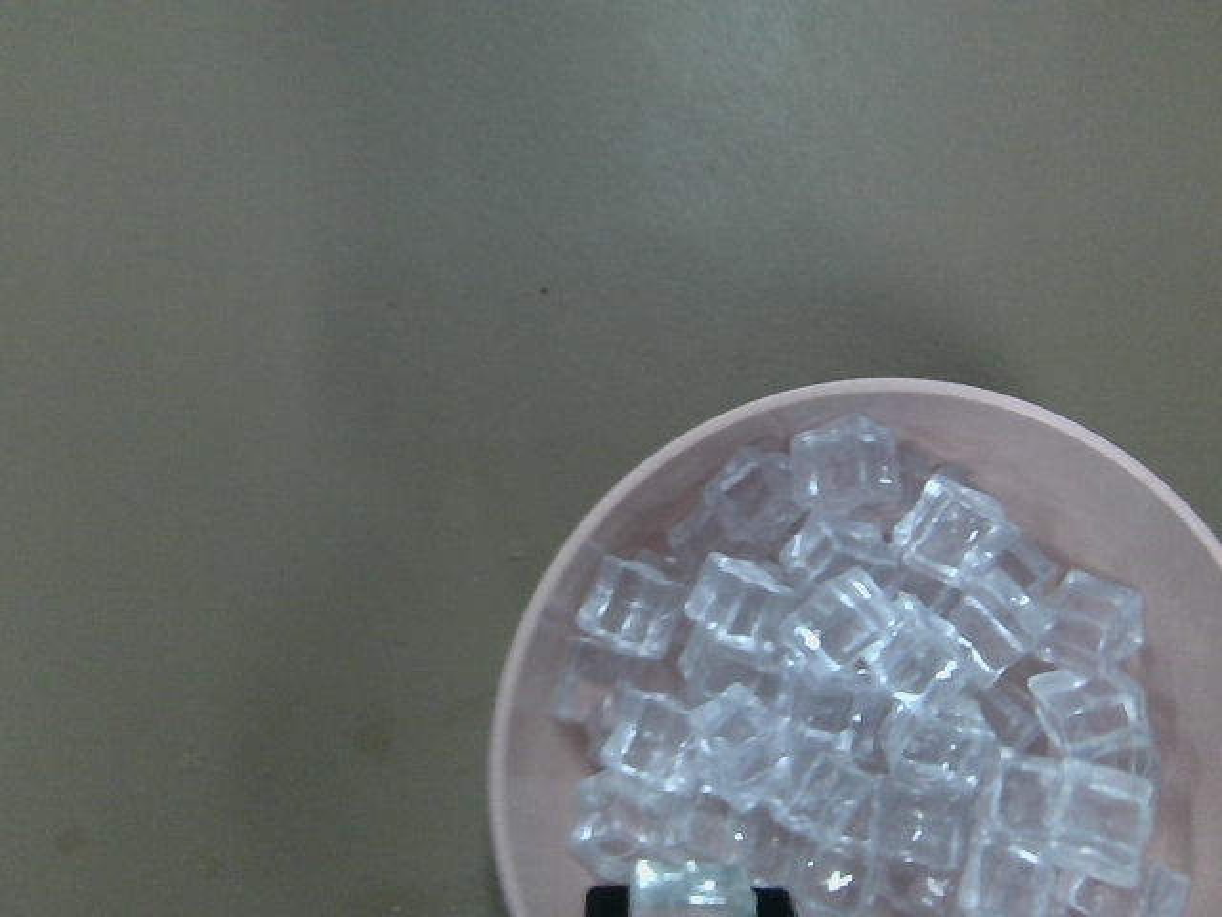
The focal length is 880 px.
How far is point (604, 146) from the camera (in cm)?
32.0
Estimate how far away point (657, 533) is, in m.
0.276
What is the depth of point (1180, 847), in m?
0.241
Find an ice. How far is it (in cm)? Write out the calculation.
Location: (631, 610)
Edges: (592, 587), (672, 627)
Span in pixels = √((672 − 592)² + (627 − 587)²) = 89 px
Real span ≈ 2.7 cm
Depth = focal length × real span ÷ span in pixels = 880 × 2.7 ÷ 89 = 26.7 cm
